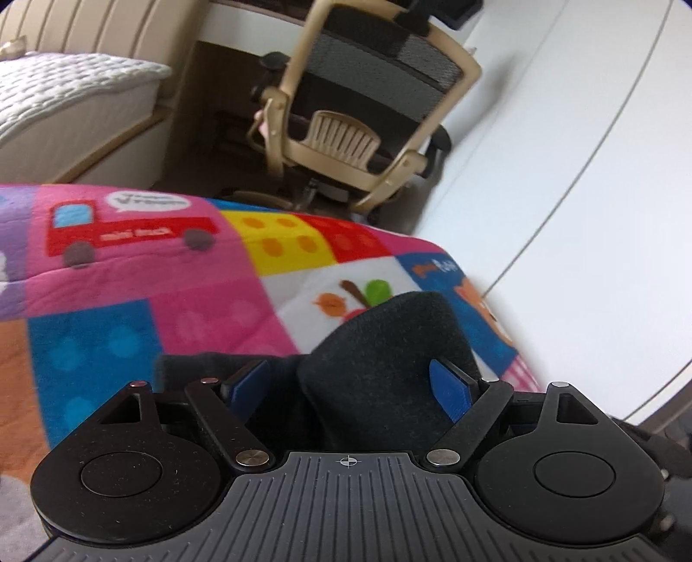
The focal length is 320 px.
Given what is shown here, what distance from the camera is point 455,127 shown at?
894 millimetres

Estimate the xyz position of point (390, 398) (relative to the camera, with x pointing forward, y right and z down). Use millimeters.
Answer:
(131, 19, 49)

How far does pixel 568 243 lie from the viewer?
0.449m

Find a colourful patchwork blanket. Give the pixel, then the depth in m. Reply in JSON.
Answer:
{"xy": [173, 303], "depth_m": 0.194}

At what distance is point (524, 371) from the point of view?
1.117 ft

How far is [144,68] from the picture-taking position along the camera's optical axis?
63.9cm

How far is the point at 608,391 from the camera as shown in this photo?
31.4cm

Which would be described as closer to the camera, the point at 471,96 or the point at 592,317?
the point at 592,317

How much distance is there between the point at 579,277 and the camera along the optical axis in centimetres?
41.6

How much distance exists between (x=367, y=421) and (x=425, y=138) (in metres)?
0.868

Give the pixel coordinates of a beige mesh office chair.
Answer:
(368, 121)

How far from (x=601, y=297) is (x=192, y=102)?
1444 millimetres

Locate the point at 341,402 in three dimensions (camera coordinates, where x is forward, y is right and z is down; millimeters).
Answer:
(133, -2, 51)

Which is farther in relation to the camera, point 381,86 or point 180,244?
point 381,86

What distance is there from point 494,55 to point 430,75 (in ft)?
1.049

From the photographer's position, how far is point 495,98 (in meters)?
0.715

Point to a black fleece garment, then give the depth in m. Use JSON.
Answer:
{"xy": [389, 346], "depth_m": 0.132}

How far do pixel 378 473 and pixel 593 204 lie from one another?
561 mm

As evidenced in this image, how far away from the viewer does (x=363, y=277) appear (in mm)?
321

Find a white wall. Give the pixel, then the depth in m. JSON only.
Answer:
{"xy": [562, 173], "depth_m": 0.479}
